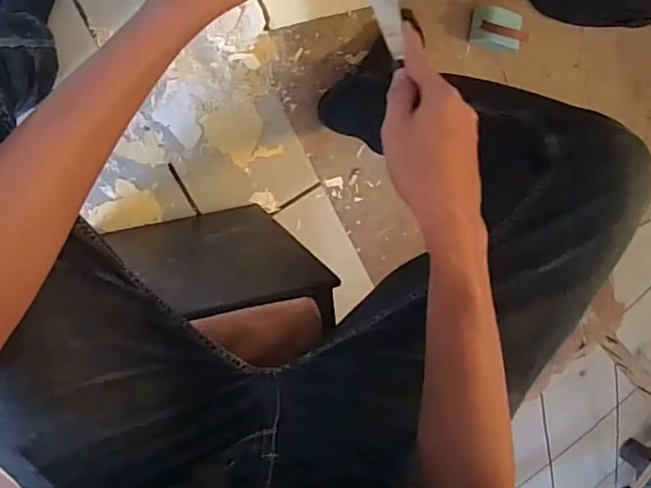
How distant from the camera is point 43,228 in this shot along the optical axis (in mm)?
279

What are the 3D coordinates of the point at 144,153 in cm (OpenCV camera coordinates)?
(-27.6, -13.5, 81.2)

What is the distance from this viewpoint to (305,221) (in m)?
0.94

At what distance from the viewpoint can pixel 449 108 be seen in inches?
14.29

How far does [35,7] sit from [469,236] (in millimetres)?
674

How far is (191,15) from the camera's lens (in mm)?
288

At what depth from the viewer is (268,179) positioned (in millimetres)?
891

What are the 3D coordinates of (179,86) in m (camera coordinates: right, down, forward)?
(-0.219, -0.236, 0.796)

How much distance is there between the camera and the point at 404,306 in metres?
0.51

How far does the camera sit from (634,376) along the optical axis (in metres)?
0.97

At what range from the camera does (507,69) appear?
3.266 feet

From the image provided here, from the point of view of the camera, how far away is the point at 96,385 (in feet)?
1.22

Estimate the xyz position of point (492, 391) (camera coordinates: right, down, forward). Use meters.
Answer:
(0.120, 0.108, 0.382)
